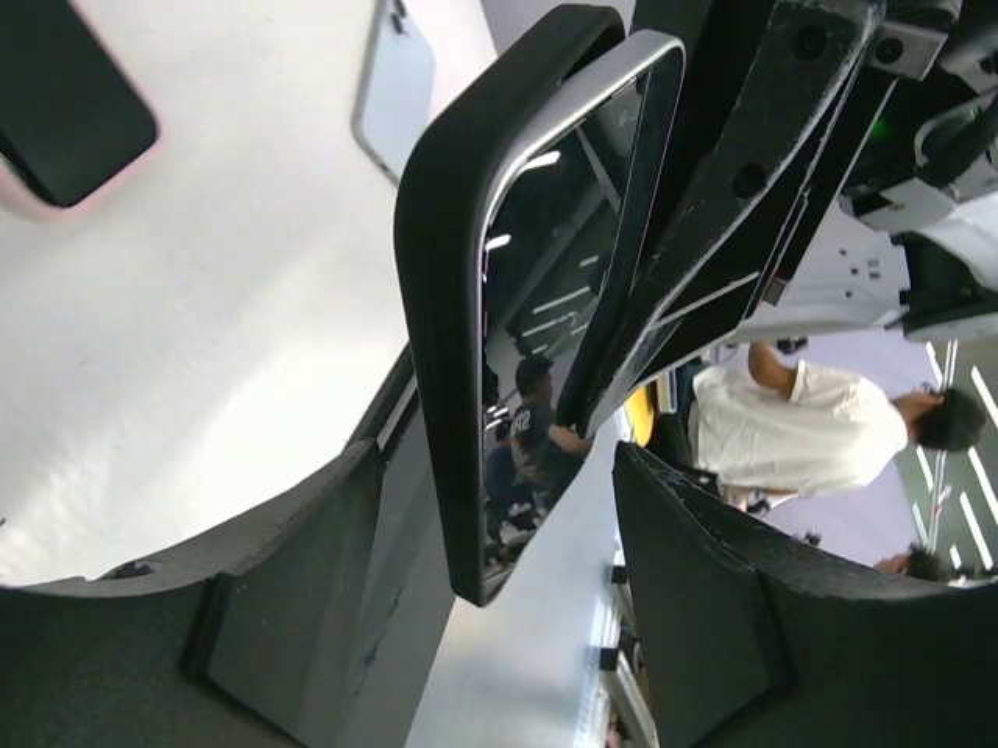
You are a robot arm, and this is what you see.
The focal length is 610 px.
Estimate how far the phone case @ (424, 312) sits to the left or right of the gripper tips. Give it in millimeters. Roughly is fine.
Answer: 10 millimeters to the left, approximately.
